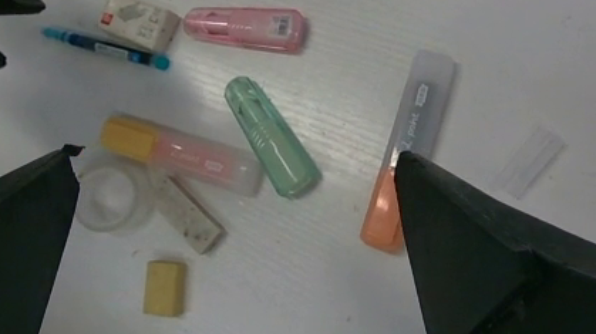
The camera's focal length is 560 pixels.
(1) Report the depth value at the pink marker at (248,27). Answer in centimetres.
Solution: 36.4 centimetres
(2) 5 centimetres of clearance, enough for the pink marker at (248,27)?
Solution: yes
